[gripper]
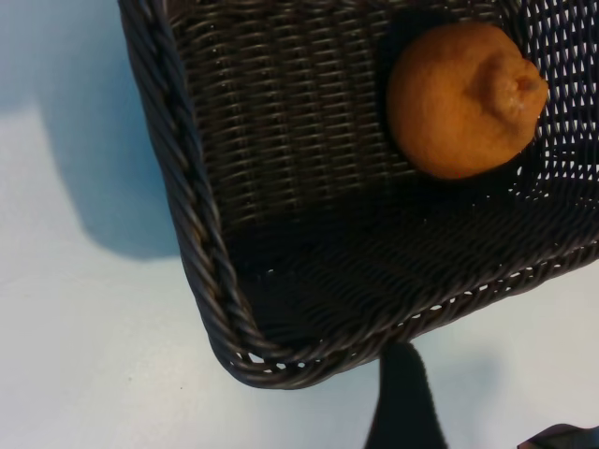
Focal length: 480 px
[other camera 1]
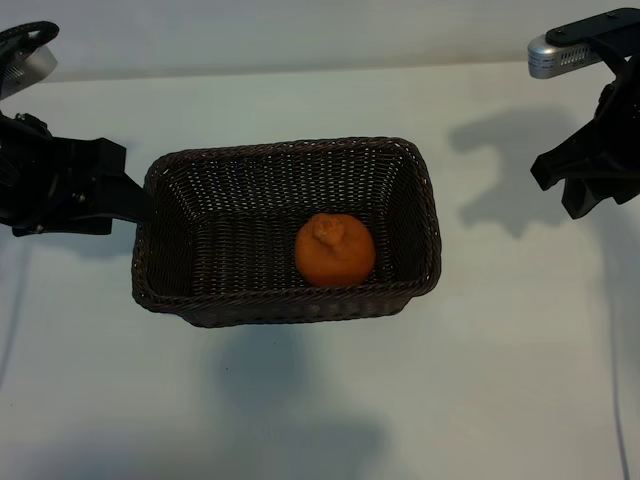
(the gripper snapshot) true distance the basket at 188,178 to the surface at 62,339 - 6.2 centimeters
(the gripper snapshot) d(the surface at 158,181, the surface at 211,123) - 2.1 centimeters
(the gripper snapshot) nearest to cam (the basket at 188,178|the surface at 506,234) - the basket at 188,178
